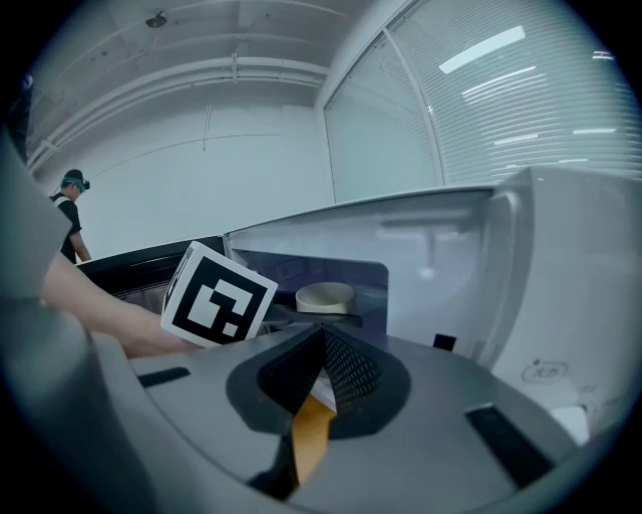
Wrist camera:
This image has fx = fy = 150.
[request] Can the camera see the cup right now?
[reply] yes
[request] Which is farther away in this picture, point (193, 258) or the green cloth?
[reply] not in this picture
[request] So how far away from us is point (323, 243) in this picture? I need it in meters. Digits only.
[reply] 0.099
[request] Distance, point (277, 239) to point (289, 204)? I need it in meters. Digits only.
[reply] 1.674
